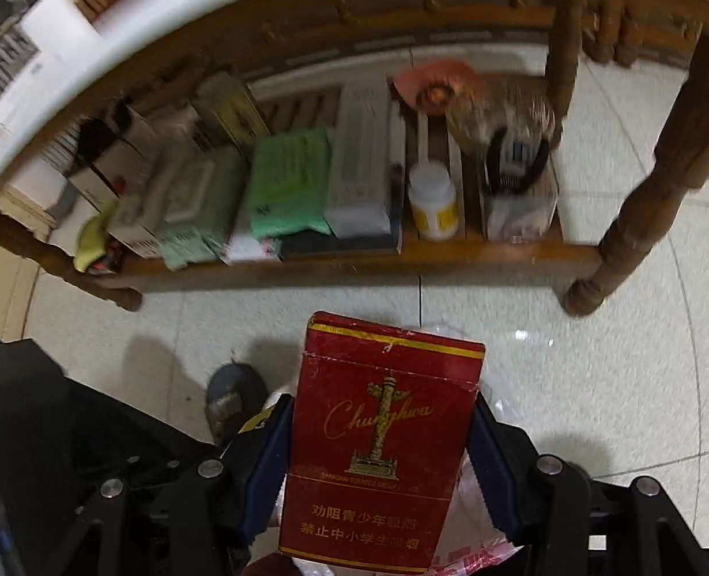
Does the camera see the spot at pixel (515, 480) from a shorter distance than the spot at pixel (101, 188)? yes
From where this photo was taken, how far away is the red cigarette pack at (382, 443)? Approximately 9.9 cm.
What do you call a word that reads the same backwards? A palindrome
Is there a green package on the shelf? Yes, there is.
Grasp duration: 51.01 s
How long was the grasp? 51.01 s
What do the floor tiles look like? They are pale with a fine speckled texture and thin dark joint lines.
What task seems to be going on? The gripper seems to be holding a cigarette pack, perhaps putting it into or taking it out of a plastic bag.
